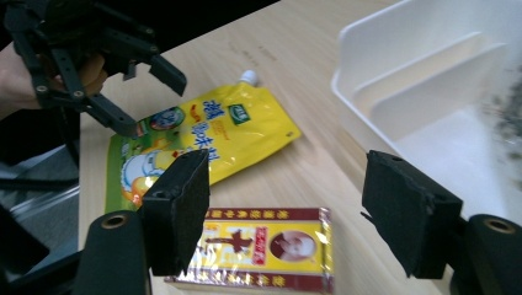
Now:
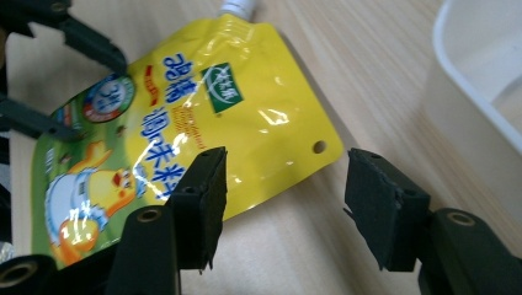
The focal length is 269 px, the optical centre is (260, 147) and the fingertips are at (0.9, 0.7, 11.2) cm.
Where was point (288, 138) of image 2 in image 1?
[274, 134]
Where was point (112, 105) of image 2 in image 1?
[169, 122]
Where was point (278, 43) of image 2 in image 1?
[270, 96]
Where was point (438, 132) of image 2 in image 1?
[347, 134]
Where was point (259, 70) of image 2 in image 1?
[259, 107]
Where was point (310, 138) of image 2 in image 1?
[285, 131]
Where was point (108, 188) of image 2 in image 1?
[169, 158]
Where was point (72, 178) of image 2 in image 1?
[143, 156]
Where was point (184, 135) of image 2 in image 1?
[217, 133]
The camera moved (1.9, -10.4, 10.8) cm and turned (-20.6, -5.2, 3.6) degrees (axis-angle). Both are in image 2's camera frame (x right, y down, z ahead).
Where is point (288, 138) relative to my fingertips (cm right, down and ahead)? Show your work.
Match in image 1: (274, 134)
Lens distortion: small
With the camera's turn undone = (274, 134) rotated by (20.6, 5.2, -3.6) degrees = (297, 28)
Disparity in y = 28 - 138 = -110 px
Pixels from centre = 28 - 147 = -119 px
Depth = (focal length · move down - pixels from centre · move ahead) / disparity = (269 · (-10.4) - (-119) · 10.8) / (-110) = (-2797.6 - (-1285.2)) / (-110) = -1512.4 / (-110) = 13.7 cm
Right of the camera = (x - centre x) · depth / focal length = (288 - 260) · 13.7 / 269 = 1.4 cm
Down from the camera = (y - centre y) · depth / focal length = (138 - 147) · 13.7 / 269 = -0.5 cm
Offset = (right, down, depth) - fingertips = (1.4, -0.5, 13.7) - (0.9, 0.7, 11.2) = (0.5, -1.2, 2.5) cm
Would closing now pinch that exact spot? no
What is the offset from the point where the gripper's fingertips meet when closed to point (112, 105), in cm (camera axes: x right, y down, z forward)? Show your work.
Match in image 1: (169, 122)
Lens distortion: small
With the camera's turn undone = (169, 122) rotated by (20.6, 5.2, -3.6) degrees = (183, 24)
Disparity in y = 24 - 105 = -81 px
Pixels from centre = 24 - 147 = -123 px
Depth = (focal length · move down - pixels from centre · move ahead) / disparity = (269 · (-10.4) - (-123) · 10.8) / (-81) = (-2797.6 - (-1328.4)) / (-81) = -1469.2 / (-81) = 18.1 cm
Right of the camera ≈ -10.1 cm
Down from the camera ≈ -2.9 cm
Offset = (right, down, depth) - fingertips = (-10.1, -2.9, 18.1) - (0.9, 0.7, 11.2) = (-11.0, -3.6, 6.9) cm
Would closing now pinch that exact spot? no
